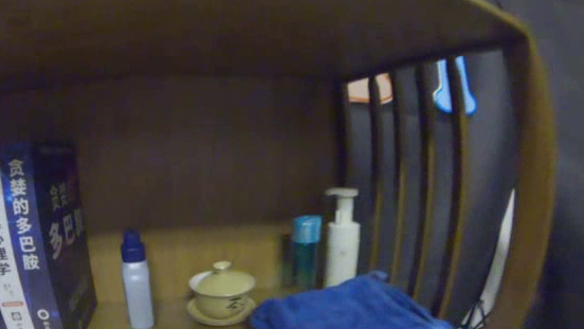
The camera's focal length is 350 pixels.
### Guess how far point (x=132, y=81) is from the lens. Answer in m.
0.435 meters

### What distance is point (x=358, y=324) from the camera at in m?
0.306 meters

### Range to the blue cap seen at (x=132, y=250) in m?
0.345 meters

### Tell me the distance from the viewpoint to the saucer seen at (x=230, y=321). Answer in m.
0.364 meters

### Between the folded blue towel seen at (x=356, y=327) and point (x=472, y=122), which is nearer the lens?
the folded blue towel seen at (x=356, y=327)

### Which is at less depth: point (x=290, y=125) or the white pump bottle seen at (x=341, y=239)?
the white pump bottle seen at (x=341, y=239)

